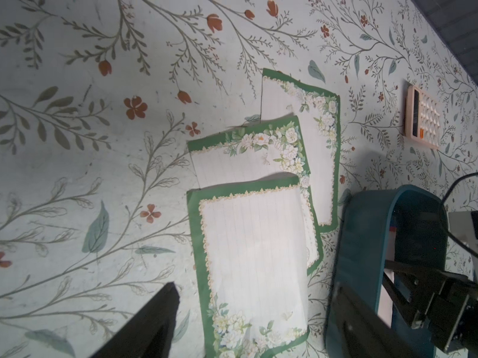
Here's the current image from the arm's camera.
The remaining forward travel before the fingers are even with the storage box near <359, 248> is 0.11 meters.
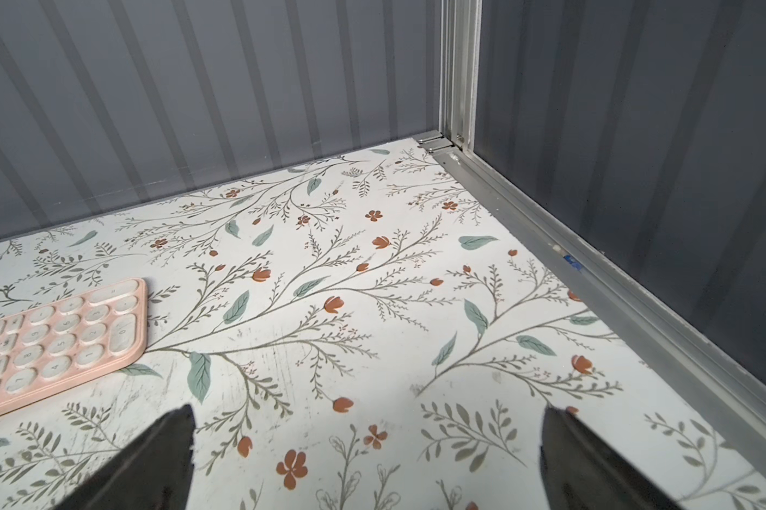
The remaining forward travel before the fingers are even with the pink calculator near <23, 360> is 0.12 meters.
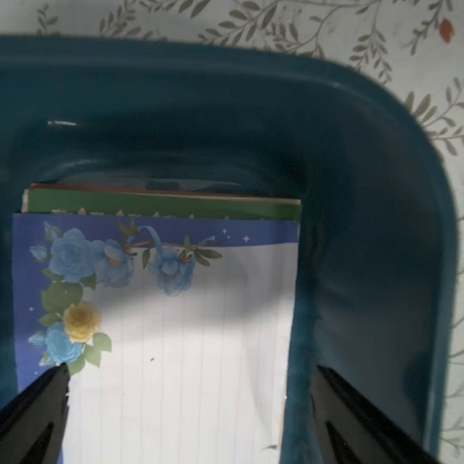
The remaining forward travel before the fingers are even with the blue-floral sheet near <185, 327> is 0.03 meters.
